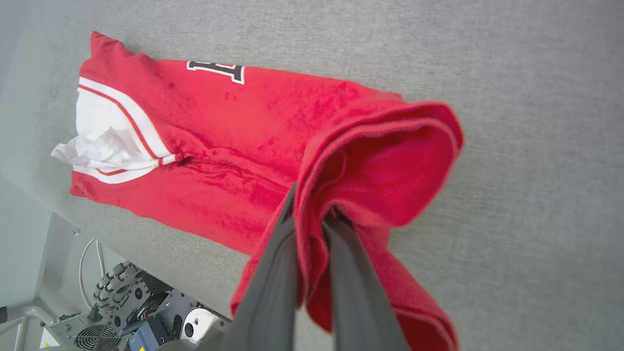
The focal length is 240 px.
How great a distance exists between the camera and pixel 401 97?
0.159m

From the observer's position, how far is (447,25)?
0.505ft

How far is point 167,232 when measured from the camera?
23.3 cm

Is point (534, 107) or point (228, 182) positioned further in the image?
point (228, 182)

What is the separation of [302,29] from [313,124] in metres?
0.080

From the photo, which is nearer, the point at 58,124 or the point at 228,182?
the point at 228,182

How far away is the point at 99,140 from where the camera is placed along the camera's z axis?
22.2 cm

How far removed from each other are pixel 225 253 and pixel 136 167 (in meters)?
0.123

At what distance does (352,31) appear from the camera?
0.174 meters

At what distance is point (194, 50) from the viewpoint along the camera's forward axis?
22.7cm

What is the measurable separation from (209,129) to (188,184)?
5.3 cm

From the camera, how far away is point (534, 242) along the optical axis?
0.132 metres

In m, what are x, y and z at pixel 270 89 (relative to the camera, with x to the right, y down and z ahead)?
(-0.032, -0.065, 0.189)

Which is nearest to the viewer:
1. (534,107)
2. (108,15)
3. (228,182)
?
(534,107)

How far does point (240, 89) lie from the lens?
19.8cm

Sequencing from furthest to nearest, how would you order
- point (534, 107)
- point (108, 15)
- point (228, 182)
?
point (108, 15)
point (228, 182)
point (534, 107)

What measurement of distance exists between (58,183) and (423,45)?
46.6cm

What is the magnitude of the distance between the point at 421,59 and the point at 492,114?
0.185 feet

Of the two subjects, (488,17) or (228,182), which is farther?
(228,182)

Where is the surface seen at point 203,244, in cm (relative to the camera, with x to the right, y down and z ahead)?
(-9.8, 6.7, 21.5)

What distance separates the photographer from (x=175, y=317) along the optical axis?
482 millimetres

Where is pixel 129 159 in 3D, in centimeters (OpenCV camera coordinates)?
(-17.2, -1.1, 22.2)

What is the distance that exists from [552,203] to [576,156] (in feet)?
0.097
